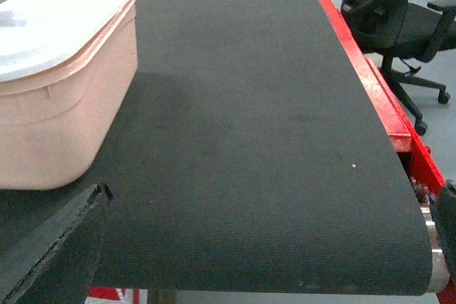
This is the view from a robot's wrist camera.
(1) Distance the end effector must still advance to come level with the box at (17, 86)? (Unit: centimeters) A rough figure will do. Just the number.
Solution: 19
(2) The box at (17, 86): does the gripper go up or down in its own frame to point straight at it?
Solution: down
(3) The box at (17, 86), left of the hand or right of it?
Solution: left
